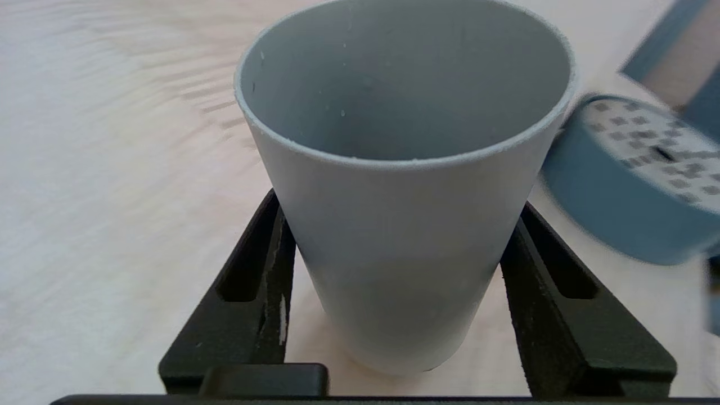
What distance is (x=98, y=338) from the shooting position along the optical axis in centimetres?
14.4

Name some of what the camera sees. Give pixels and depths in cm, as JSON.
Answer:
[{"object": "cup", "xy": [394, 224], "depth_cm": 6.9}]

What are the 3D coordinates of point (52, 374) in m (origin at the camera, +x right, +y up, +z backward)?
(-0.113, -0.062, -0.133)

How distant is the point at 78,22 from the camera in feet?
0.995

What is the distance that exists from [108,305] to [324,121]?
0.404 ft

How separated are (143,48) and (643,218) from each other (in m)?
0.385

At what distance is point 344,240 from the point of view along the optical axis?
77 millimetres

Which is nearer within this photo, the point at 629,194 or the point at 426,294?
the point at 426,294

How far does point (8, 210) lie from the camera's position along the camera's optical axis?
17.3 cm

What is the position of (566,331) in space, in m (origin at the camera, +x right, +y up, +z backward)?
(0.041, -0.025, -0.073)

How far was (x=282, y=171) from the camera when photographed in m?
0.072

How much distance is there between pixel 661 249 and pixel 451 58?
0.221m

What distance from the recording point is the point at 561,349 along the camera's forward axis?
7.4 centimetres

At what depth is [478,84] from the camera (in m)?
0.104

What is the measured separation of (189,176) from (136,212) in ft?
0.118

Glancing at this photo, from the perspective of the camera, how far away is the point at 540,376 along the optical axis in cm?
8.3

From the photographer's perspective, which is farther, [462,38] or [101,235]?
[101,235]

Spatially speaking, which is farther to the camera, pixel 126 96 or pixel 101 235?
pixel 126 96
